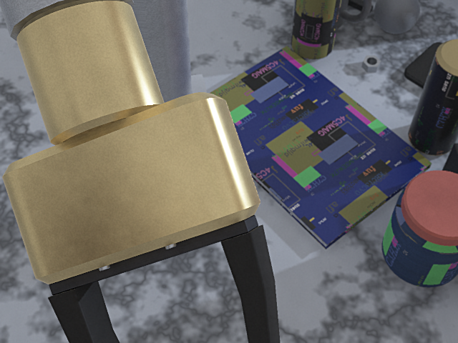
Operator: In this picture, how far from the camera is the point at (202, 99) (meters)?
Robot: Approx. 0.290 m
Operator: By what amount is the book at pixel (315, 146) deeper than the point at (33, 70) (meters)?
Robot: Approx. 0.444 m
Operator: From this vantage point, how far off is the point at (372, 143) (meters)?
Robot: Approx. 0.750 m
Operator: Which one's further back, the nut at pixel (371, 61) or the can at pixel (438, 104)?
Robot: The nut
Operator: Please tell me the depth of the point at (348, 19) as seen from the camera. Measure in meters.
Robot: Approx. 0.848 m
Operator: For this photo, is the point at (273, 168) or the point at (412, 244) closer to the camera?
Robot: The point at (412, 244)
